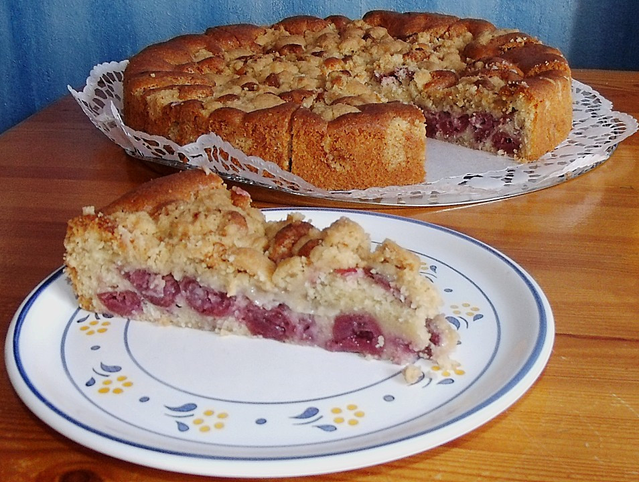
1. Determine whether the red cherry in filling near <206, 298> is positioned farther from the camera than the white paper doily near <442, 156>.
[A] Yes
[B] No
[B]
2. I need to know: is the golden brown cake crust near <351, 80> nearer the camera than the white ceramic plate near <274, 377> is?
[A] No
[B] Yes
[A]
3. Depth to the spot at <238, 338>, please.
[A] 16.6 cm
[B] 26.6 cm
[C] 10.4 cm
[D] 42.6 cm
[D]
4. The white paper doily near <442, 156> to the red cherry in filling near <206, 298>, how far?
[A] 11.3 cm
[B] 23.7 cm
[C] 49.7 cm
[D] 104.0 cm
[B]
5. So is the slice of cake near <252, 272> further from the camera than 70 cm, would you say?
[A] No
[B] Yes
[A]
